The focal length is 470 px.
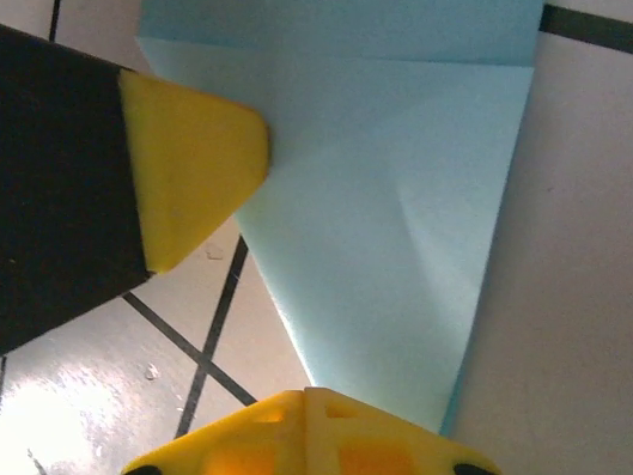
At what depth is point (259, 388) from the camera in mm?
118

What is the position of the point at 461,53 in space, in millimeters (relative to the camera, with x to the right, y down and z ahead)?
(26, -33, 85)

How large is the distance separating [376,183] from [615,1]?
0.047m

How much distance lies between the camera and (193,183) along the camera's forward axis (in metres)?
0.085

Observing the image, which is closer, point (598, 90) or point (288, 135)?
point (598, 90)

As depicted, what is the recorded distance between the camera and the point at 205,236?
0.296 ft

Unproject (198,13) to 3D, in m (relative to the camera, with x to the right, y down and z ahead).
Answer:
(-0.029, -0.056, 0.116)

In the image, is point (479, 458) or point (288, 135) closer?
point (479, 458)

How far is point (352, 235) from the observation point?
100mm

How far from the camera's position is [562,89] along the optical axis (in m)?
0.077

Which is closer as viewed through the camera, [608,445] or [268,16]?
[608,445]

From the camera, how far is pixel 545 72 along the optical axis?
78 millimetres

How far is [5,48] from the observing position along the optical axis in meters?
0.063

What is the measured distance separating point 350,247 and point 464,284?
24mm

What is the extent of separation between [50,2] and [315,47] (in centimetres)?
10.5

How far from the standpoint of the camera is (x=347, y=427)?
0.074 m

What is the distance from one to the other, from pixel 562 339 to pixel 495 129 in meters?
0.037

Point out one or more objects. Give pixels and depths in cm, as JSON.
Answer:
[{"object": "paper", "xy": [389, 188], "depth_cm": 9.4}]
